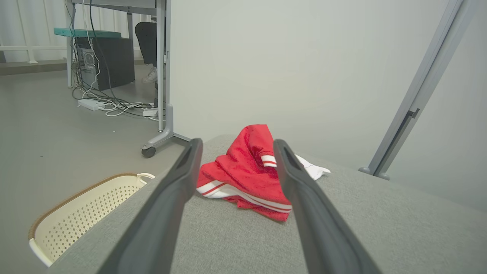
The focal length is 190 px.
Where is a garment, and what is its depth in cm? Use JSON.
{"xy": [244, 174], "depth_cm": 28.4}
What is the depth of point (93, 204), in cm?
56.0
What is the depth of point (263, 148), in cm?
29.9
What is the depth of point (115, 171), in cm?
87.7
